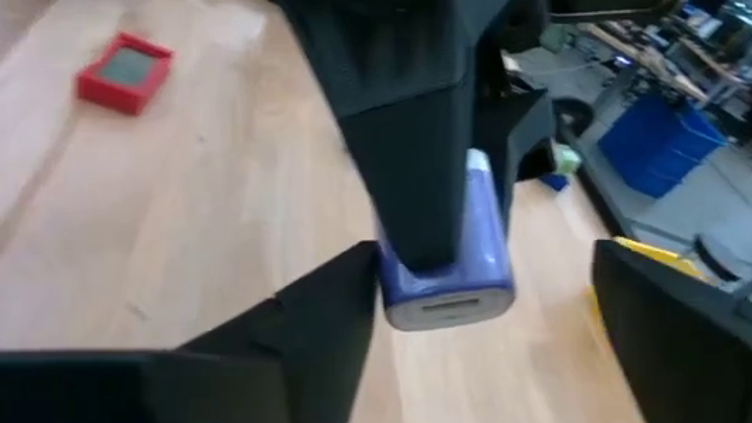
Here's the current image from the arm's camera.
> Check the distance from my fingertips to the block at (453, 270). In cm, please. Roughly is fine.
2 centimeters
